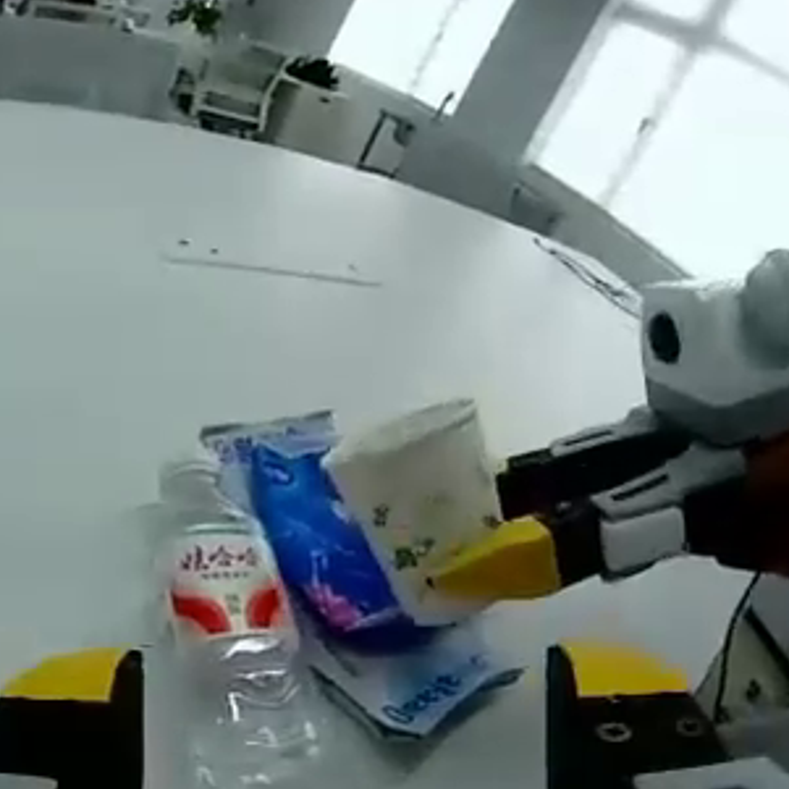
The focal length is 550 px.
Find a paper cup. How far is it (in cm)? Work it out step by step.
Position in the image: (415, 481)
Endpoints: (370, 541), (494, 493)
Size in pixels = √((494 − 370)² + (541 − 493)²) = 133 px
Real size ≈ 5.2 cm
Distance from the camera = focal length × real size / size in pixels = 550 × 5.2 / 133 = 21.5 cm
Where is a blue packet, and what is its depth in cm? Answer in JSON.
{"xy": [326, 562], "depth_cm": 27.9}
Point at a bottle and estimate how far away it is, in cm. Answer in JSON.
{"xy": [252, 737], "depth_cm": 19.4}
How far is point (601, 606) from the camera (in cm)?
37.9
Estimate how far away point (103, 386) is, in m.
0.339
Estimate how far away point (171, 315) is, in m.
0.435
